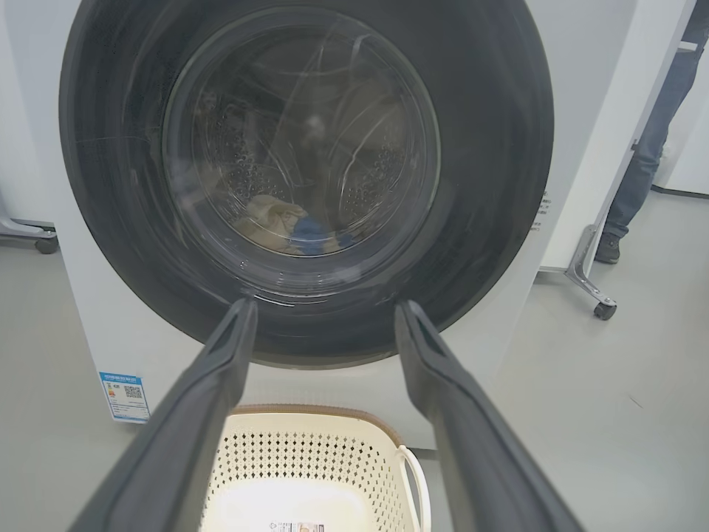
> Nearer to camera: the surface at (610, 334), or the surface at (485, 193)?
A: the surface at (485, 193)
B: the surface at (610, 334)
A
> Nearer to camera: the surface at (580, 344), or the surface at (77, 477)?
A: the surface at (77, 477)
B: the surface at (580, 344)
A
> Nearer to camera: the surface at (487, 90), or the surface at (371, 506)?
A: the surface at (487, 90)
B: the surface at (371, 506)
A
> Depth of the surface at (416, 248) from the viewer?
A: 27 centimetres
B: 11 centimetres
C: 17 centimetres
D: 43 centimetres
D
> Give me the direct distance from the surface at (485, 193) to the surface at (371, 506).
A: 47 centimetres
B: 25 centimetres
A
